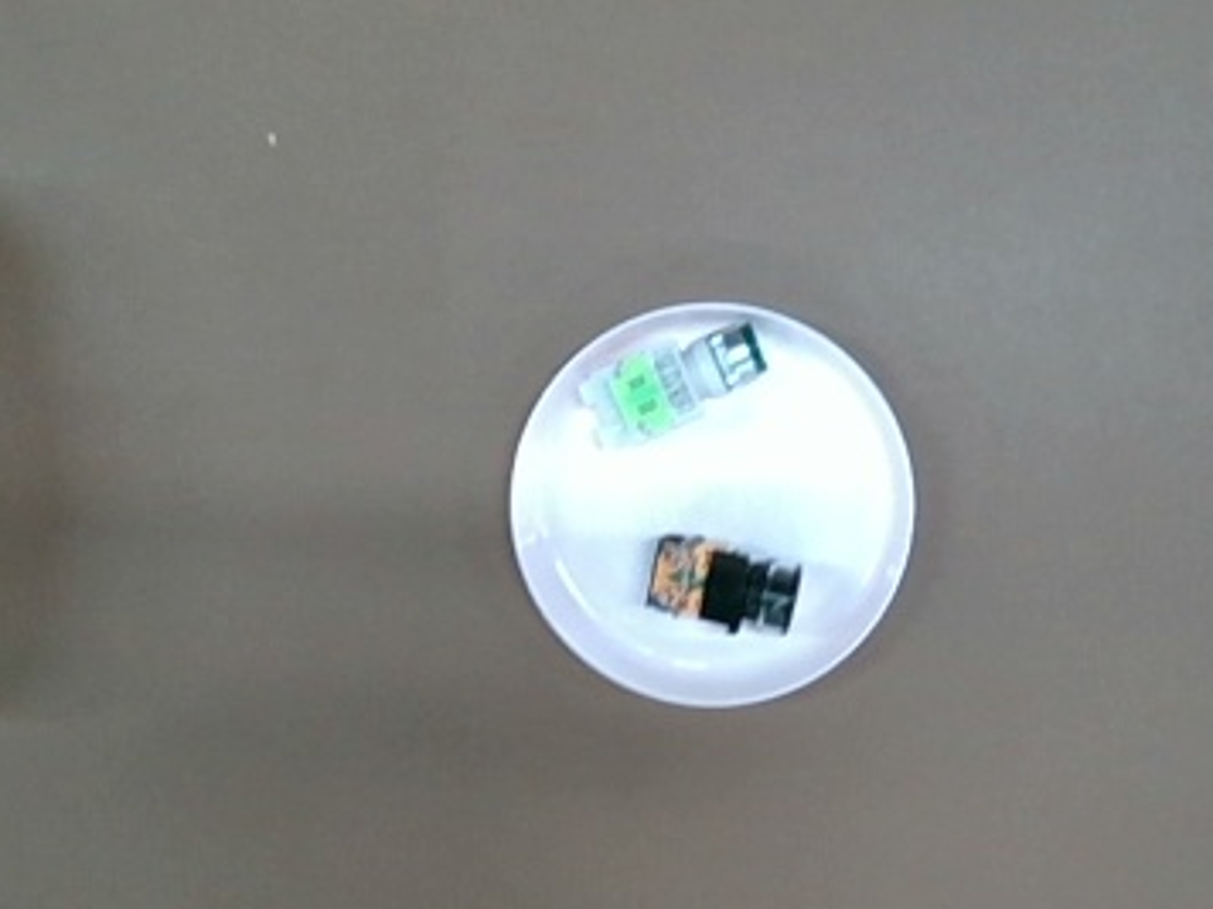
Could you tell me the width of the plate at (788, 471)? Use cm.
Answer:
18.4 cm
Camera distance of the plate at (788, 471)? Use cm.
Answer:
61.6 cm
